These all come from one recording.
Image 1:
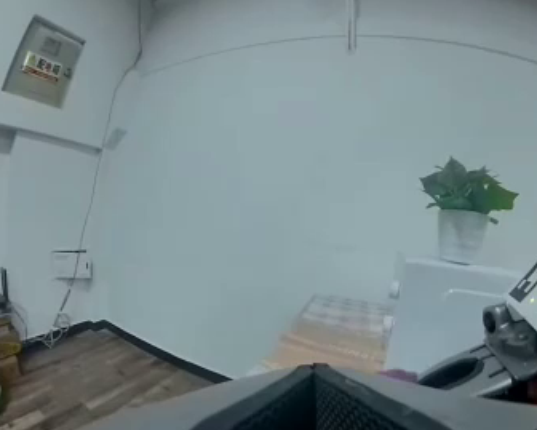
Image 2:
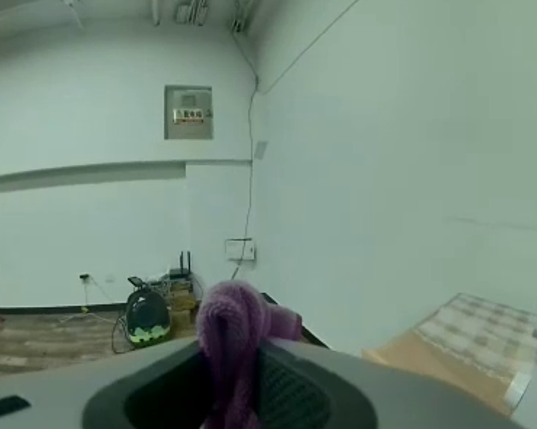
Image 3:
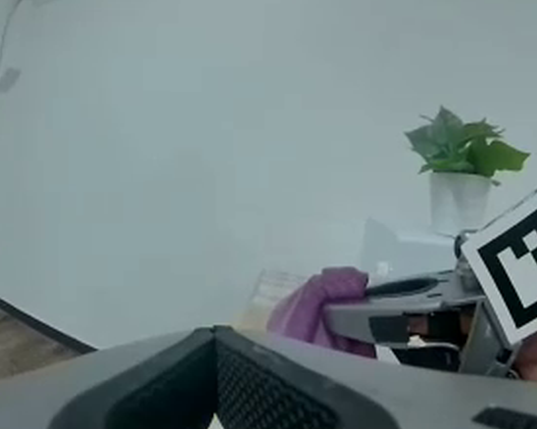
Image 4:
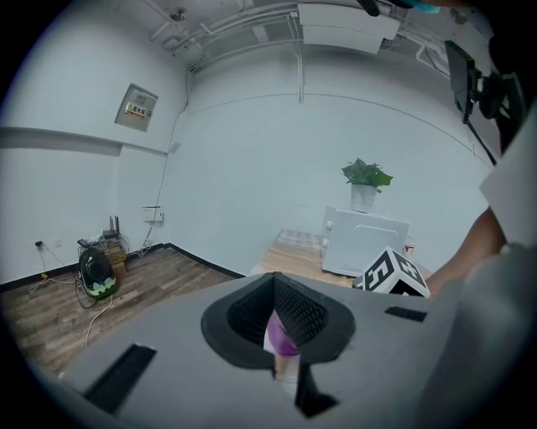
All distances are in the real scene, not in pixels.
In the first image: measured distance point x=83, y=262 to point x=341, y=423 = 7.1 feet.
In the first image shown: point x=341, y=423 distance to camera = 0.2 feet.
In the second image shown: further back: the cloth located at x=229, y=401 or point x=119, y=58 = Point x=119, y=58.
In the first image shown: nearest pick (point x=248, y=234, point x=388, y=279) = Point x=388, y=279.
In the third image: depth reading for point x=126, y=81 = 4.0 feet.
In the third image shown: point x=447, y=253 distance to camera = 1.4 feet.
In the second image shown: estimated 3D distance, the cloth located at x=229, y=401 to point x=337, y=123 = 4.5 feet.
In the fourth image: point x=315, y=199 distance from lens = 3.6 feet.
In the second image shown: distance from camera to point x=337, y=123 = 4.0 feet.
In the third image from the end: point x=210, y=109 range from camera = 6.6 feet.
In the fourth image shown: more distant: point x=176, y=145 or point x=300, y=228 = Point x=176, y=145.
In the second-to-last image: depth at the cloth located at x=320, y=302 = 0.8 feet.
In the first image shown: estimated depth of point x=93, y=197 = 5.8 feet.
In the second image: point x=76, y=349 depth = 3.5 feet.
